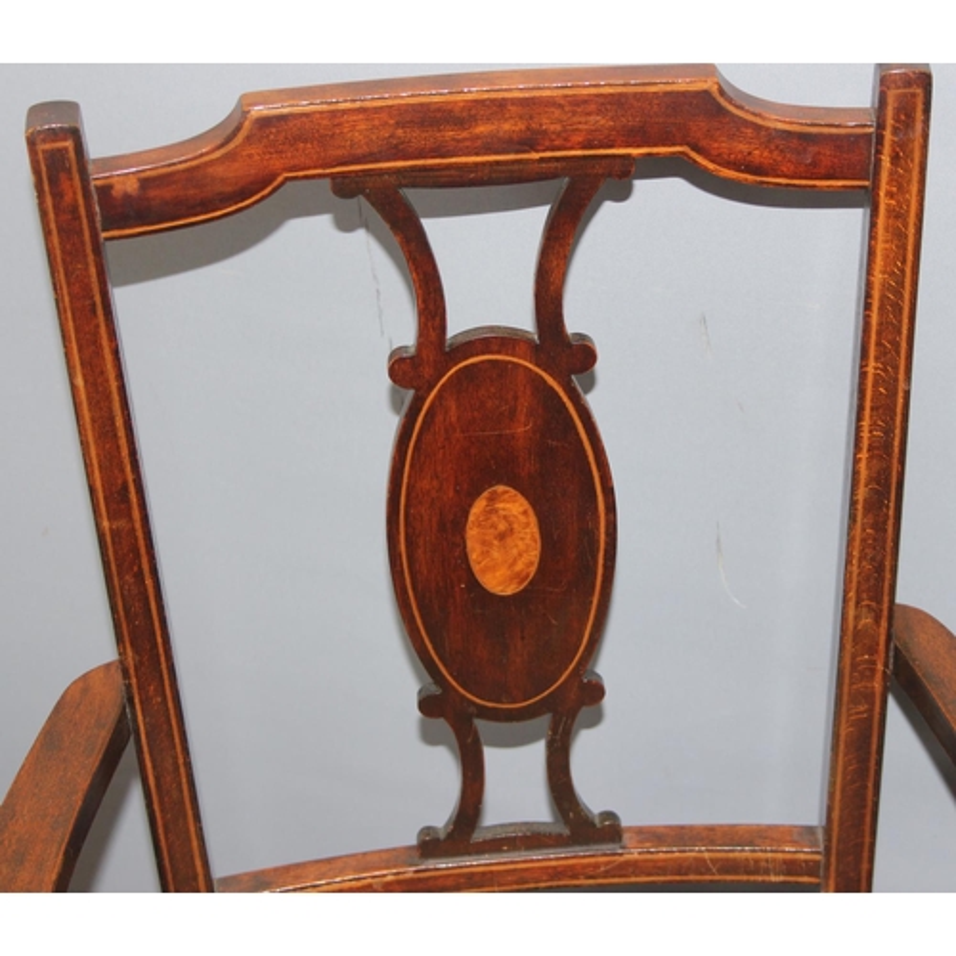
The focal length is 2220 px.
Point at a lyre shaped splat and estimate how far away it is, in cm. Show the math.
Position in the image: (503, 522)
Opposite edges: (400, 184), (521, 844)
Apparent span = √((521 − 400)² + (844 − 184)²) = 671 px
Actual span ≈ 37.2 cm
Distance from the camera = focal length × actual span / apparent span = 2220 × 37.2 / 671 = 123.1 cm
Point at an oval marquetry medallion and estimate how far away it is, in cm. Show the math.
Position in the image: (503, 540)
Opposite edges: (499, 484), (505, 595)
Apparent span = √((505 − 499)² + (595 − 484)²) = 111 px
Actual span ≈ 6.2 cm
Distance from the camera = focal length × actual span / apparent span = 2220 × 6.2 / 111 = 124.0 cm
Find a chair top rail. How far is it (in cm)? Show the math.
Position in the image: (475, 140)
Opposite edges: (33, 123), (870, 117)
Apparent span = √((870 − 33)² + (123 − 117)²) = 837 px
Actual span ≈ 43.0 cm
Distance from the camera = focal length × actual span / apparent span = 2220 × 43.0 / 837 = 114.1 cm
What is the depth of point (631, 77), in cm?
113.3
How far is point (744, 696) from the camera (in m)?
1.502
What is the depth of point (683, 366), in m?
1.381
